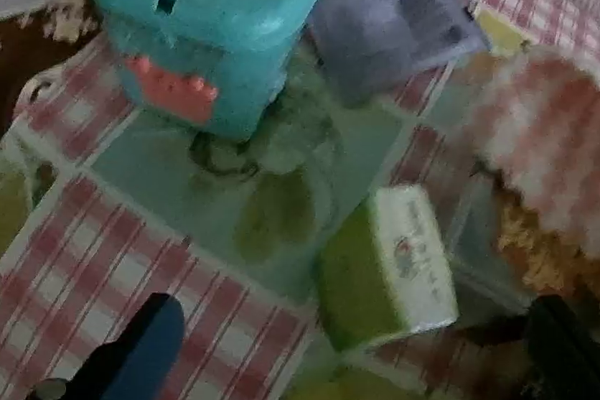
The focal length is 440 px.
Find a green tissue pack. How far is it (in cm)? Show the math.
Location: (390, 268)
Edge pixels: (360, 203), (397, 338)
Span in the image = sqrt((397 - 360)^2 + (338 - 203)^2) = 140 px
Actual span ≈ 4.3 cm
Depth = focal length * actual span / span in the image = 440 * 4.3 / 140 = 13.5 cm
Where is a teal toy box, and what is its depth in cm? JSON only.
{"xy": [217, 20], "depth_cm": 12.3}
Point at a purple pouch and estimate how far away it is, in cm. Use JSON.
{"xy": [397, 34], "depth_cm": 22.5}
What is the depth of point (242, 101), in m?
0.161
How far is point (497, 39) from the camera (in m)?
0.265
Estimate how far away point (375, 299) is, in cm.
13.1
